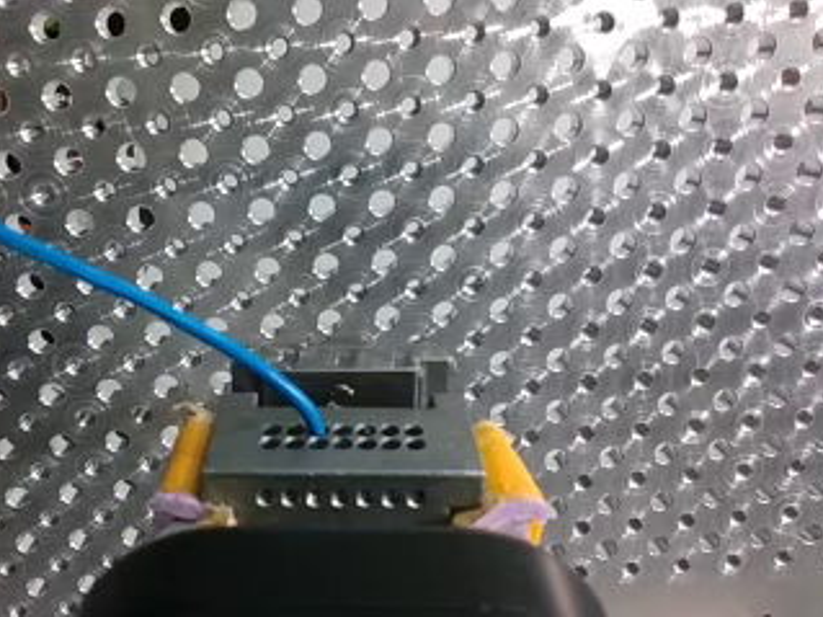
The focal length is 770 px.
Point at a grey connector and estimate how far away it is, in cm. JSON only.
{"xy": [347, 476], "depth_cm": 12.4}
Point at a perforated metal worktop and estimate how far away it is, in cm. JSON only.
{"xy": [687, 192], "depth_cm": 25.8}
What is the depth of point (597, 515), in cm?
29.6
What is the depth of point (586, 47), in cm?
24.3
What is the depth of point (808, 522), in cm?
30.0
